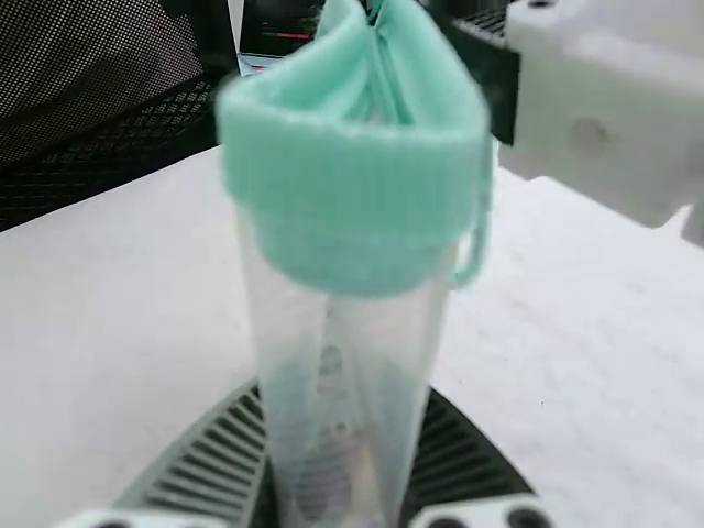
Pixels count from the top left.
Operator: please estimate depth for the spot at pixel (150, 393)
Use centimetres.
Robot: 26.0 centimetres
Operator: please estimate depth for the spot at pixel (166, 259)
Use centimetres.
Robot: 32.6 centimetres
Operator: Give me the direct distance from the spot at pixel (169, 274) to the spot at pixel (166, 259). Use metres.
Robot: 0.015 metres
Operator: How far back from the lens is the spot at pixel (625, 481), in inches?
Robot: 8.7 inches
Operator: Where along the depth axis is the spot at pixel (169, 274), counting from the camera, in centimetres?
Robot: 31.6 centimetres
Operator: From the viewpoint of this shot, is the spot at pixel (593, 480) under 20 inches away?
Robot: yes
